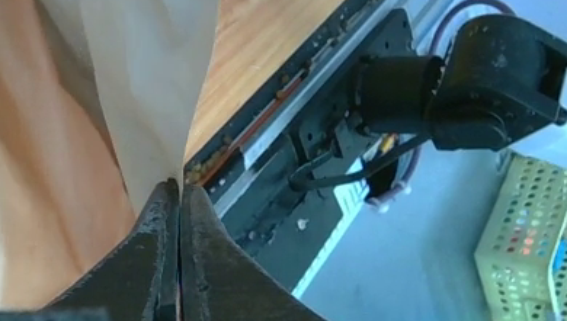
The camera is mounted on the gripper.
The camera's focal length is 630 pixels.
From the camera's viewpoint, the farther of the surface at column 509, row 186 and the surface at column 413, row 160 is the surface at column 509, row 186.
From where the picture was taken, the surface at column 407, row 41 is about 594 millimetres away.
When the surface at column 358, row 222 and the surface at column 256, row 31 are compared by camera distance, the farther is the surface at column 358, row 222.
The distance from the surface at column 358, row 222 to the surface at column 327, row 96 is 122 millimetres.
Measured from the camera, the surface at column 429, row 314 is 685 millimetres away.
